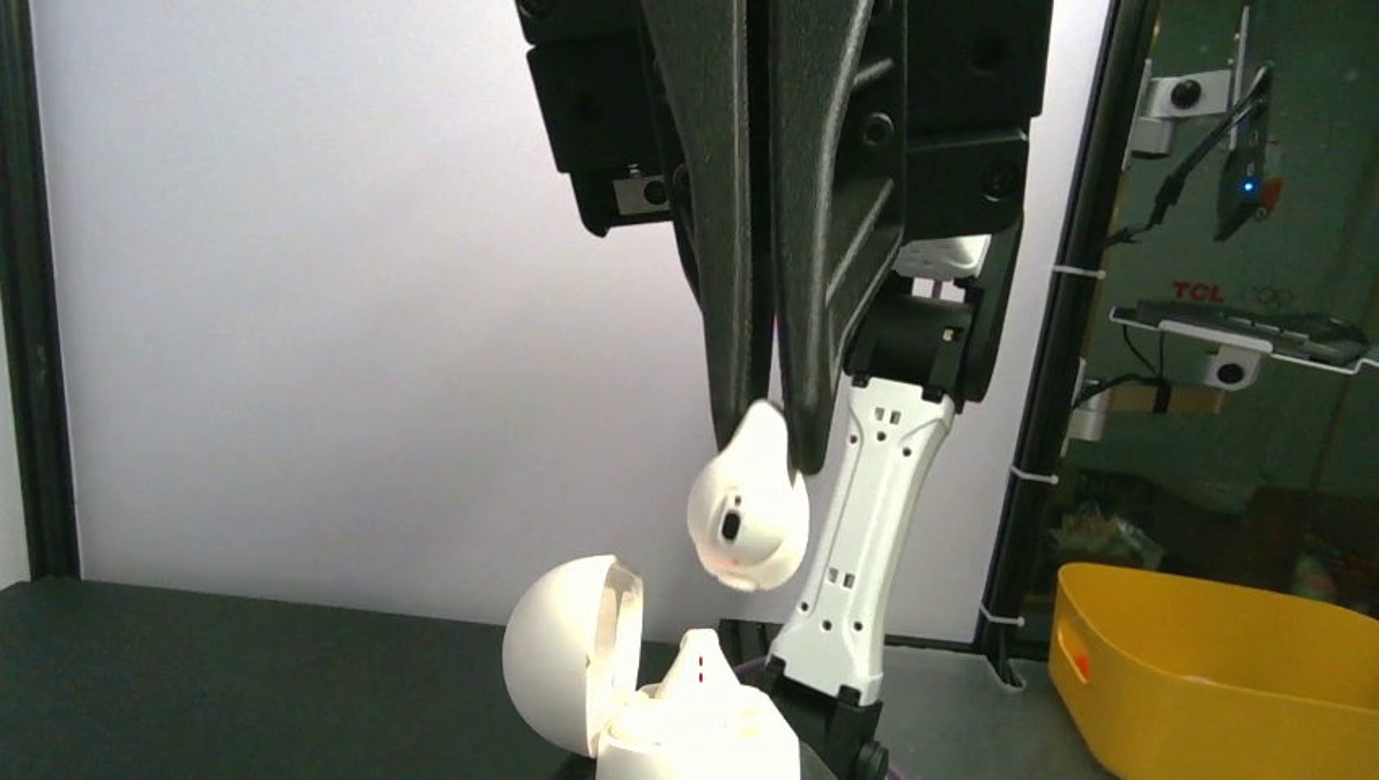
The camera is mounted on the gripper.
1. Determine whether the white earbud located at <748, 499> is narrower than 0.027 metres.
Yes.
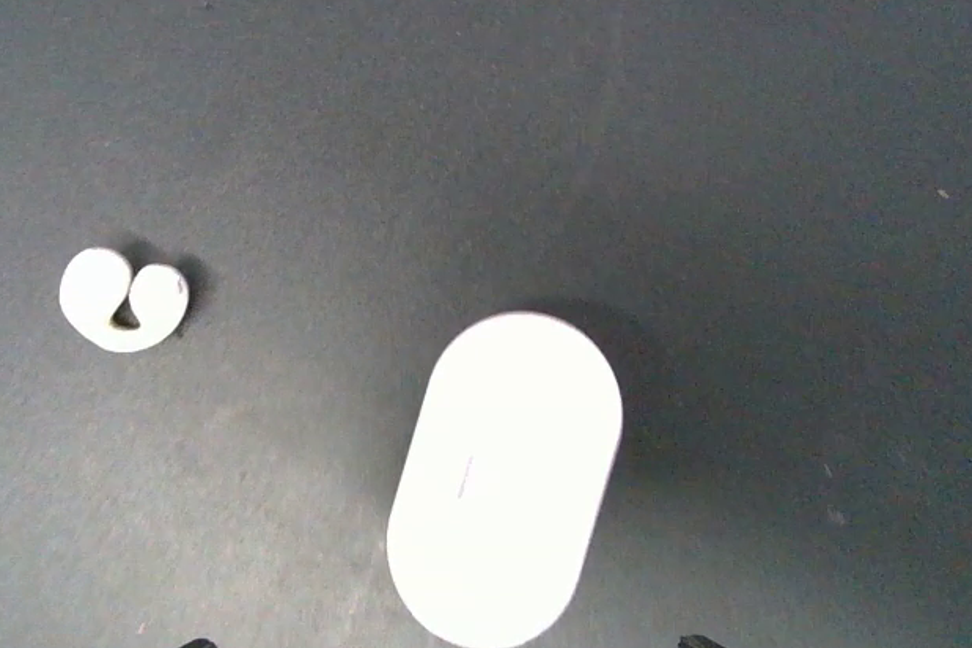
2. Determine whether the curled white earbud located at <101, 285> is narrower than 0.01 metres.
No.
